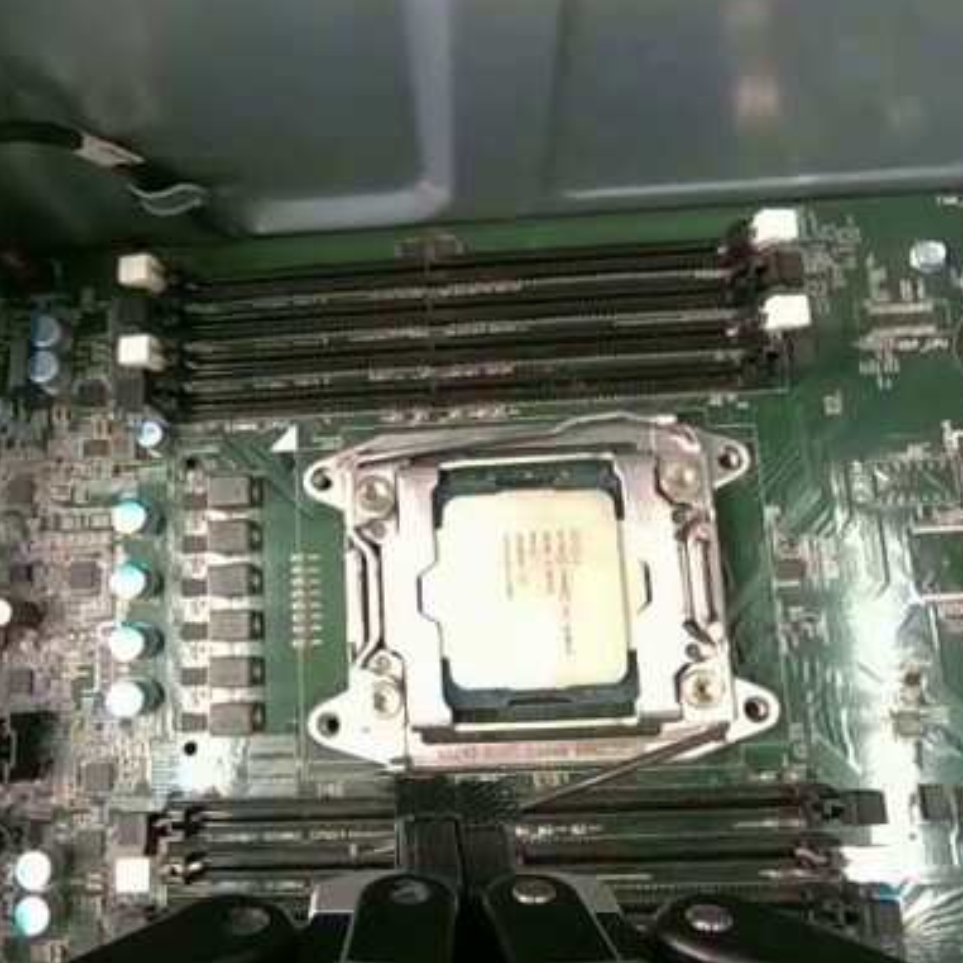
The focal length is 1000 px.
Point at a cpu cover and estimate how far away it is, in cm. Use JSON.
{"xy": [393, 569], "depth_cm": 22.6}
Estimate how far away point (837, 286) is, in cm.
23.8
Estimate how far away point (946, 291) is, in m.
0.235
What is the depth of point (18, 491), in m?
0.243
